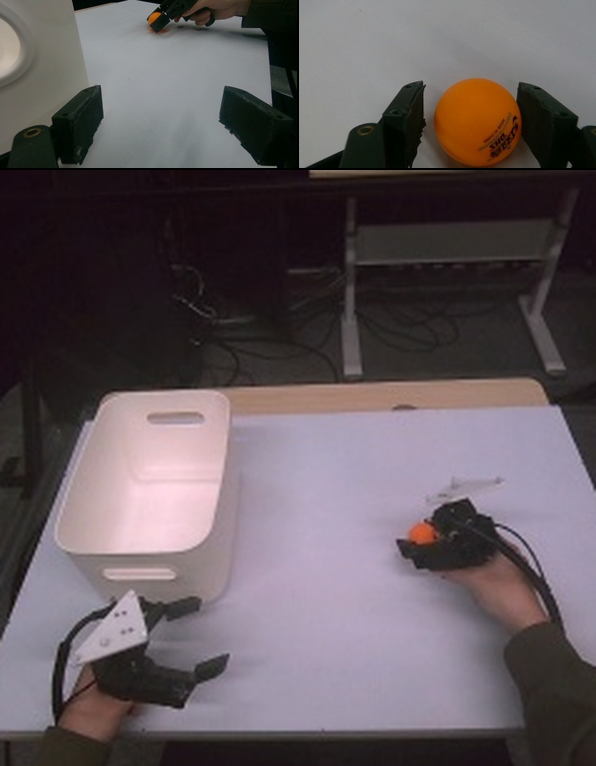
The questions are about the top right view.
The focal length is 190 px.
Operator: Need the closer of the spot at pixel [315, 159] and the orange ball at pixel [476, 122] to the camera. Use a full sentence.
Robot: Checking the spot at pixel [315, 159] against the orange ball at pixel [476, 122], the one with less depth is the orange ball at pixel [476, 122].
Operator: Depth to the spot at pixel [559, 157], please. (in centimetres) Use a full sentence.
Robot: From the viewpoint of this photo, the spot at pixel [559, 157] is 6.6cm away.
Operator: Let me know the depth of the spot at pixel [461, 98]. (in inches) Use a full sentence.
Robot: Measured from the camera, the spot at pixel [461, 98] is 3.2in away.
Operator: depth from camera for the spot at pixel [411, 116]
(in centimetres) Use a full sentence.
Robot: Measured from the camera, the spot at pixel [411, 116] is 7.1cm away.
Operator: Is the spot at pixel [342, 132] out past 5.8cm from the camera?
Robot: Yes.
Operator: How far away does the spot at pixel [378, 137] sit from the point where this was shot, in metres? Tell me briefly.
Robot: The spot at pixel [378, 137] is at a depth of 0.060m.
